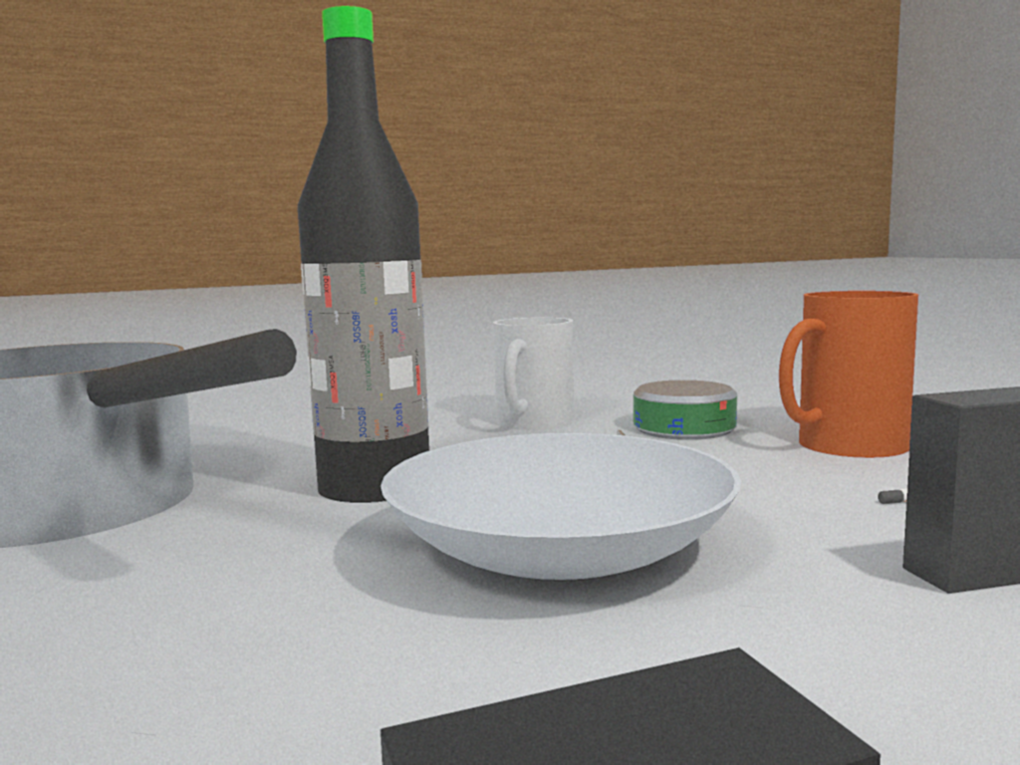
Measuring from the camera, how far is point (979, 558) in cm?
36.8

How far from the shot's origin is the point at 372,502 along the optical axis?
0.521 meters

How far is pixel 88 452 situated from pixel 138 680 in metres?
0.199

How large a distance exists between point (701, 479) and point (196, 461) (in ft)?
1.280

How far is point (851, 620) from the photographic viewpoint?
1.138 feet

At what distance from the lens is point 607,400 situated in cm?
81.9

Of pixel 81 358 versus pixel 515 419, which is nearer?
pixel 81 358

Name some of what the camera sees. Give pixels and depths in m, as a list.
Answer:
- bottle [361,282]: 0.497 m
- can [685,409]: 0.648 m

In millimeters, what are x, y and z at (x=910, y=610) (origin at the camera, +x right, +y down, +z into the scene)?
(172, 98, 354)

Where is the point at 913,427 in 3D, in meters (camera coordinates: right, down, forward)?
(0.187, 0.021, 0.382)

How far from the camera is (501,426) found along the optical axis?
72.0cm

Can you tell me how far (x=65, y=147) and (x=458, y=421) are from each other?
295.3 centimetres

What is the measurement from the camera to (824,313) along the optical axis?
1.935 feet

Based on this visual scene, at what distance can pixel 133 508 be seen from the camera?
0.495 meters

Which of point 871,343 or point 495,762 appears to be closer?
point 495,762

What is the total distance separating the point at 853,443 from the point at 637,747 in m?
0.432

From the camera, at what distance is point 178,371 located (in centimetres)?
39.9
